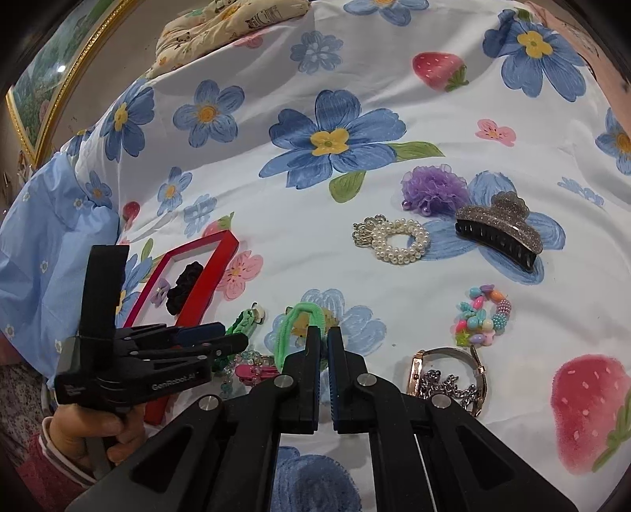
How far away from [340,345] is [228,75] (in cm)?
57.0

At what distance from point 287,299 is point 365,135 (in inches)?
13.17

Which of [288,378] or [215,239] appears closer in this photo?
[288,378]

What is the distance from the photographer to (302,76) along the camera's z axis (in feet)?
1.263

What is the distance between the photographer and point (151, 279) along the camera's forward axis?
0.395 meters

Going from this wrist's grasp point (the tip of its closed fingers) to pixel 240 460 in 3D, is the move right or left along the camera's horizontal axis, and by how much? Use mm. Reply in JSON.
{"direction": "left", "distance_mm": 21}

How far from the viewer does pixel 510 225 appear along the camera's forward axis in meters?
0.163

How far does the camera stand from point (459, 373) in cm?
14.2

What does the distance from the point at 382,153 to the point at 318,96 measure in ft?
0.675

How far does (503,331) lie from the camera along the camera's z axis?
0.142m

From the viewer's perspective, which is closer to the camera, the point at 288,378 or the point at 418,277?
the point at 288,378

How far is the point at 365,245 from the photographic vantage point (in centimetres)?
25.0

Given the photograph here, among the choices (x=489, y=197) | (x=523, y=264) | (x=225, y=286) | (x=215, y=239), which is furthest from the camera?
(x=215, y=239)

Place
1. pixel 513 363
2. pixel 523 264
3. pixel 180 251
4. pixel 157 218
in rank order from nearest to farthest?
pixel 513 363
pixel 523 264
pixel 180 251
pixel 157 218

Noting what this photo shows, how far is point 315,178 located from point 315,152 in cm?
9.5

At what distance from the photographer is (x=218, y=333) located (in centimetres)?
22.5

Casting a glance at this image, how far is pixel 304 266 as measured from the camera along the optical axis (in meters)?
0.265

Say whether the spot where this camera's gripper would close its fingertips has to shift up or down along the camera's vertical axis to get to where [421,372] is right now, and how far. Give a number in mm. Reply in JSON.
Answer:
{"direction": "down", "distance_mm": 37}

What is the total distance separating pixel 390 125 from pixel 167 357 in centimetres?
47.0

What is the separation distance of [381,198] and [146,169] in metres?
0.635

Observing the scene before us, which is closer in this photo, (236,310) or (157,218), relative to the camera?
(236,310)

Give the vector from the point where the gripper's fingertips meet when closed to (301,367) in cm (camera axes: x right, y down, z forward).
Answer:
(-0.9, 0.2, -3.9)

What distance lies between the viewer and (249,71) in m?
0.372

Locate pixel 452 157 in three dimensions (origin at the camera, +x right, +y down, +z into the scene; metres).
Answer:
(0.194, -0.166, 0.291)

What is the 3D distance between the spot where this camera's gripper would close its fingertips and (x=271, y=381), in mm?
53

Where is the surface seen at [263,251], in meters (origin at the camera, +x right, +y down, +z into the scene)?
(-0.075, -0.024, 0.310)

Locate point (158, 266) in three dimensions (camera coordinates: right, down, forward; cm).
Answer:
(-32.9, -0.8, 41.5)
